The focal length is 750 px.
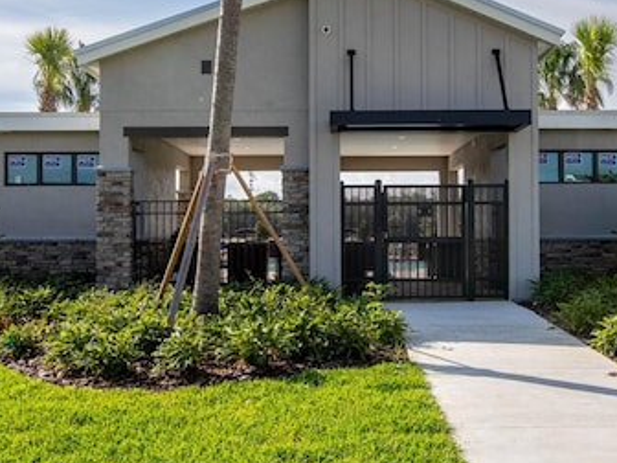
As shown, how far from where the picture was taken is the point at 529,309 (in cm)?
1174

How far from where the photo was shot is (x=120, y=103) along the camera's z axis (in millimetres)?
12726

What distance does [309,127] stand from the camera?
41.4ft

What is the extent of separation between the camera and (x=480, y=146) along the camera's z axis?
14.8 meters

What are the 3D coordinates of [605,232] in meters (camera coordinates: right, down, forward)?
(6.07, 0.00, 15.44)

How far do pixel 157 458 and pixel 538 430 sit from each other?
2.92 meters

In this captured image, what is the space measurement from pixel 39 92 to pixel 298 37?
595 inches

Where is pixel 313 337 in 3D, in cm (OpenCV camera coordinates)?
(5, 112, 819)

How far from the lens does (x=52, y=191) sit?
51.4ft

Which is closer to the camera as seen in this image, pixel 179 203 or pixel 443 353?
pixel 443 353

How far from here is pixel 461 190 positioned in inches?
492

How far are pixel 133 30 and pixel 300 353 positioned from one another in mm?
6837

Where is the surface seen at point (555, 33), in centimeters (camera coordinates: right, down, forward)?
(400, -320, 1196)

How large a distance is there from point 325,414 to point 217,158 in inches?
162

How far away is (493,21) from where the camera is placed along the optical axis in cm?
1226

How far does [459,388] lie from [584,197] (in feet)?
31.2

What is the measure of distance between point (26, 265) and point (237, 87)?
20.5ft

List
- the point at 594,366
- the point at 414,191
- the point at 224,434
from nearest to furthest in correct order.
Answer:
the point at 224,434 < the point at 594,366 < the point at 414,191

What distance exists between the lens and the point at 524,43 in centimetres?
1238

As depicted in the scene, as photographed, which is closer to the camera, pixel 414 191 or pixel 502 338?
pixel 502 338

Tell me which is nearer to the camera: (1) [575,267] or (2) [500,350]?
(2) [500,350]

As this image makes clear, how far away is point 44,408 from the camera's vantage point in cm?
649

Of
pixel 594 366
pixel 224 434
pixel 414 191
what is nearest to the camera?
pixel 224 434
